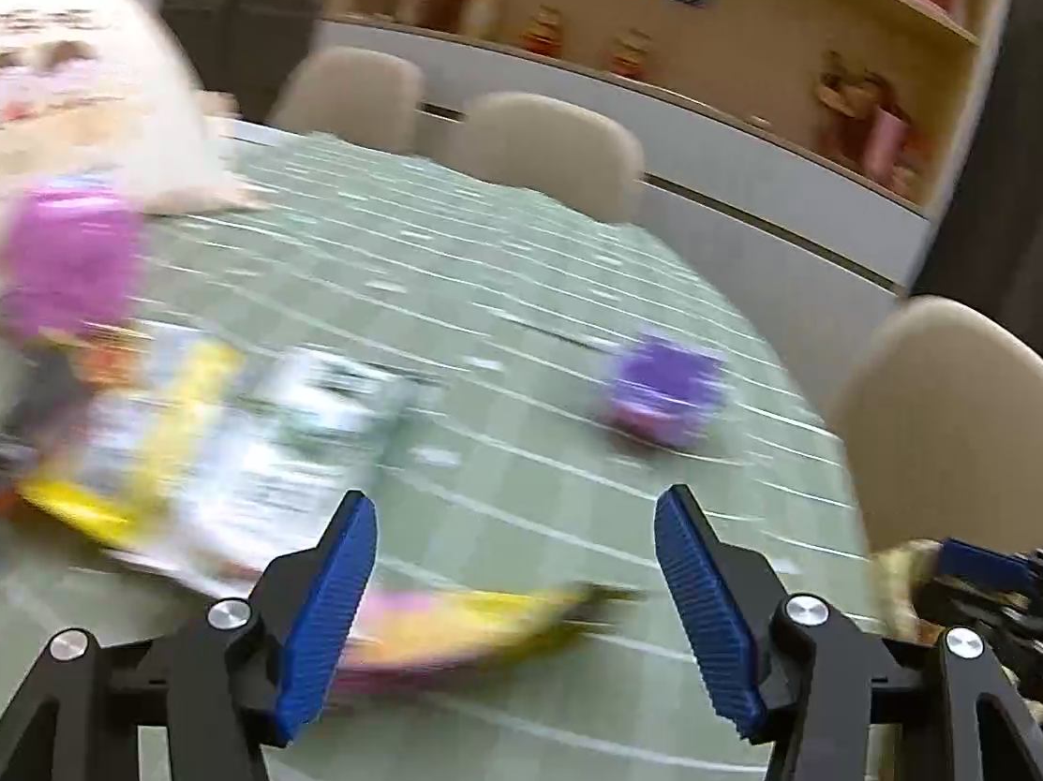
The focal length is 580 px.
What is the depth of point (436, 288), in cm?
44.1
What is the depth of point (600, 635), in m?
0.214
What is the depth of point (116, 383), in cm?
20.4
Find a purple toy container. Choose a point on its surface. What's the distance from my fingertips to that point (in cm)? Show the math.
Where the fingertips would meet: pixel (511, 512), depth ≈ 13.1 cm
Purple toy container: pixel (666, 388), depth ≈ 34.6 cm
Forward = object depth − fingertip depth = 34.6 − 13.1 = 21.5 cm
Right of the fingertips ≈ 9.5 cm
Down from the fingertips ≈ -1.9 cm
Straight-line distance = √(forward² + right² + down²) = √(21.5² + 9.5² + (-1.9)²) = 23.6 cm
